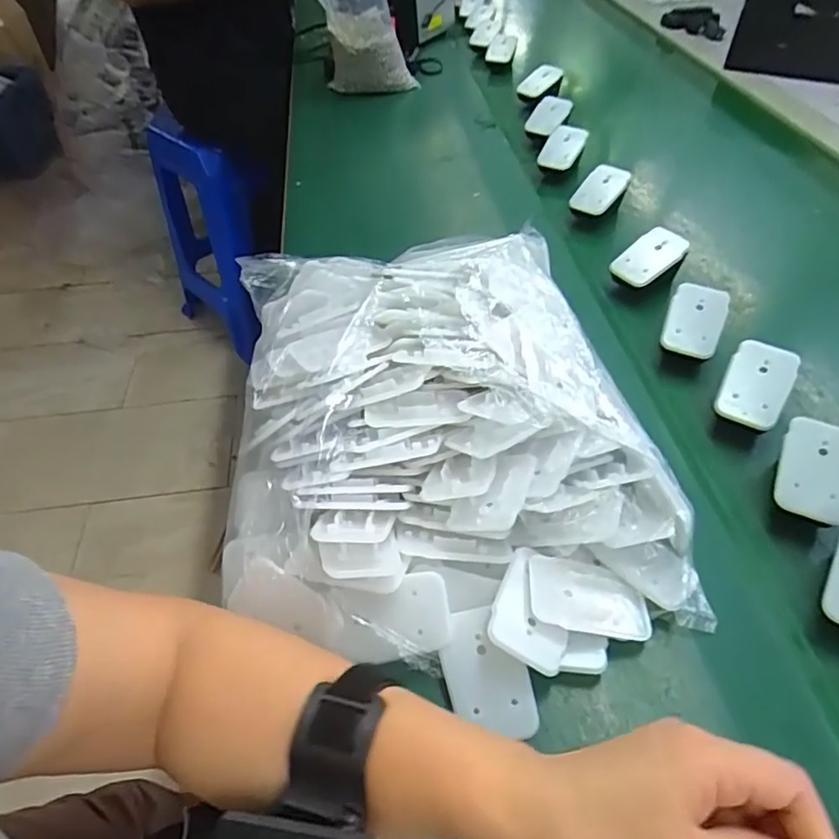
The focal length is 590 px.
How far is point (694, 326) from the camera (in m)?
0.477
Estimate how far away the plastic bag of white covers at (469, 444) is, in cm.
39.6
